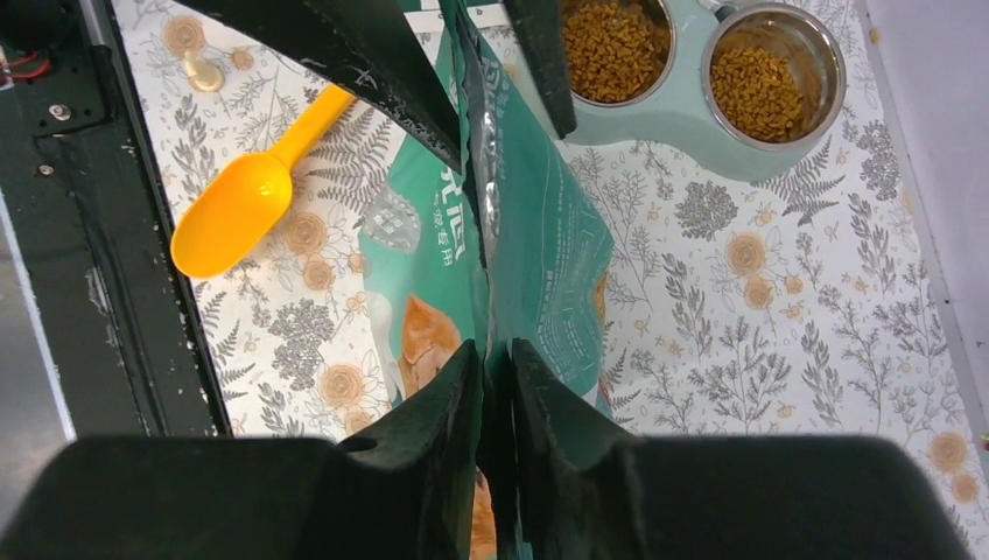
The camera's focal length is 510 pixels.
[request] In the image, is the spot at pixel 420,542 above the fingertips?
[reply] No.
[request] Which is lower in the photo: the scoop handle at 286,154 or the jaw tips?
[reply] The jaw tips.
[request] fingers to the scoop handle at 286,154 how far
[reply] Approximately 36.4 centimeters.
